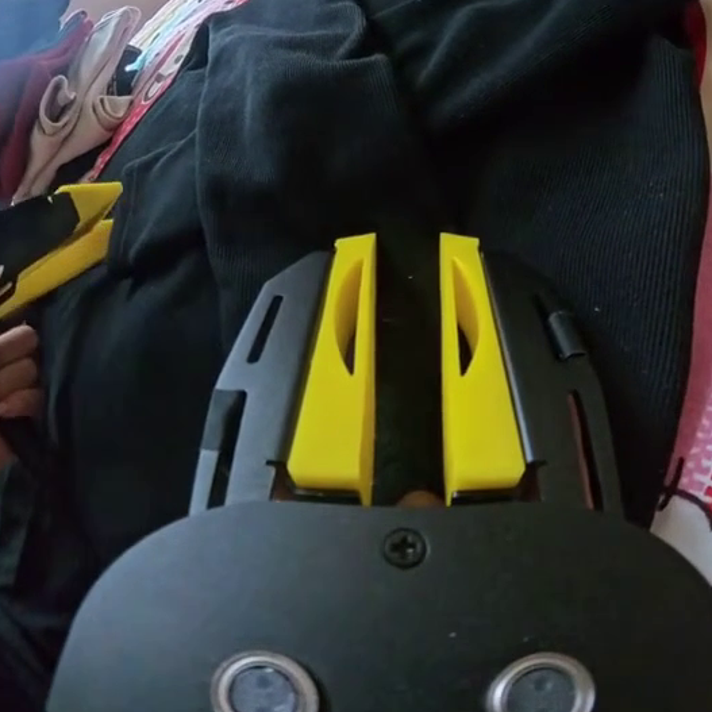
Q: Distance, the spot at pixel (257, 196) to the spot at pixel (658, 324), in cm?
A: 17.6
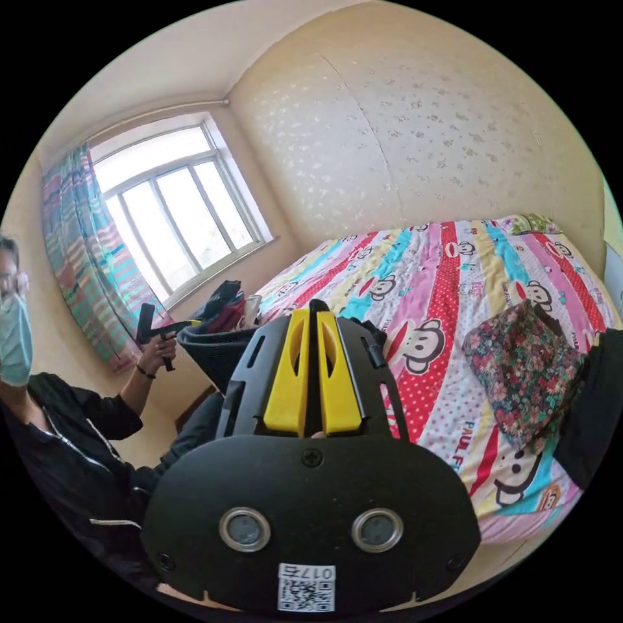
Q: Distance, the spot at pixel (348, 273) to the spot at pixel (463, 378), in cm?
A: 84.7
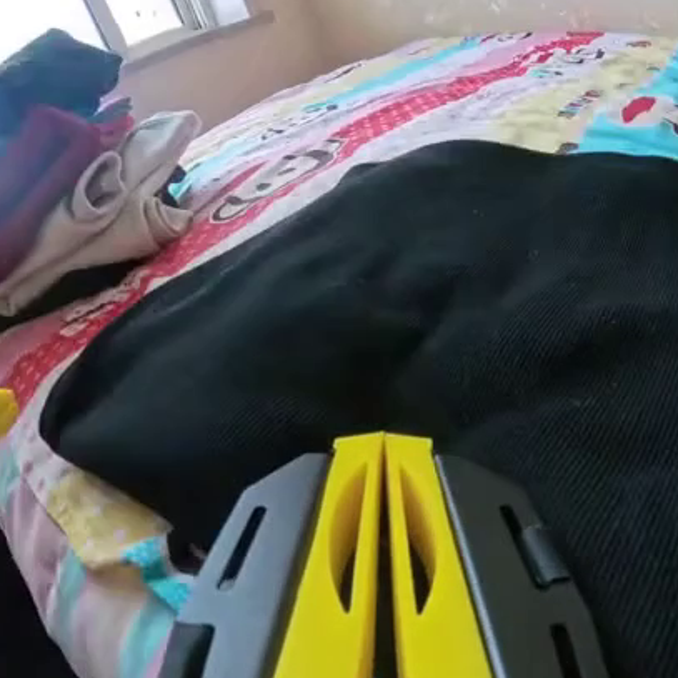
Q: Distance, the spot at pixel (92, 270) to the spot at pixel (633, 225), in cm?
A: 54.2
